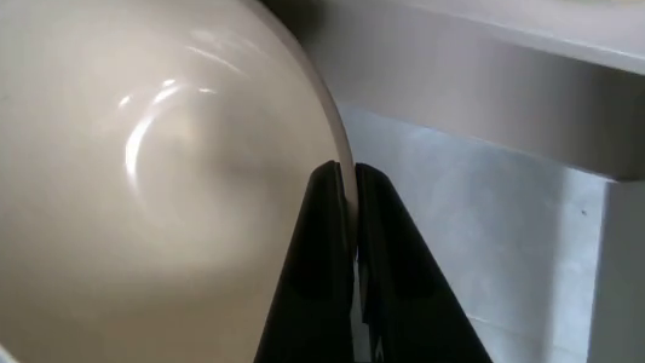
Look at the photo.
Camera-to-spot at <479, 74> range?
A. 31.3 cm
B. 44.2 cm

B

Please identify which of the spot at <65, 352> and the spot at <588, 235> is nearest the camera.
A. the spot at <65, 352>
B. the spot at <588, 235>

A

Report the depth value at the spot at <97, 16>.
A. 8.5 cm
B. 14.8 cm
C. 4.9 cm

B

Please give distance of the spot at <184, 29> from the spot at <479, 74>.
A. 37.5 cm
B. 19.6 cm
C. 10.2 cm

A

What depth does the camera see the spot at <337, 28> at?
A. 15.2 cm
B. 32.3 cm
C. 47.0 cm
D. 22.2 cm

C

